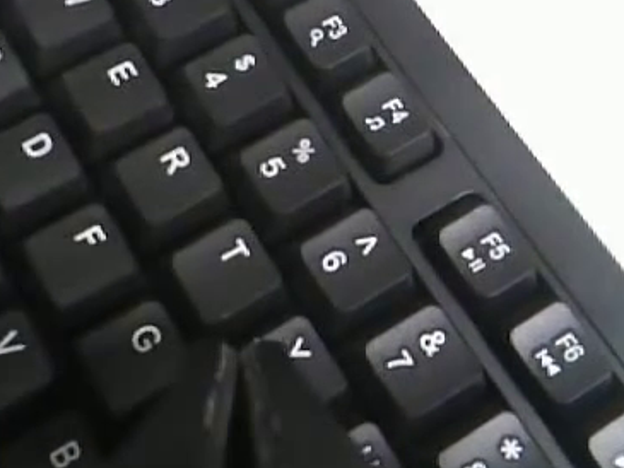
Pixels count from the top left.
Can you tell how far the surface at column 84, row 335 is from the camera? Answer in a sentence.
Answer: Looking through the camera, the surface at column 84, row 335 is about 12.8 cm away.
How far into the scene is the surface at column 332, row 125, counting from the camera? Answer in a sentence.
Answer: The distance between the lens and the surface at column 332, row 125 is 14.6 cm.
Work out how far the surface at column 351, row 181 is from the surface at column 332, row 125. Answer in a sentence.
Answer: A string stretched from the surface at column 351, row 181 to the surface at column 332, row 125 would measure 1.1 cm.
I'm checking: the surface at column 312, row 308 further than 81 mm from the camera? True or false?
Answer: True.
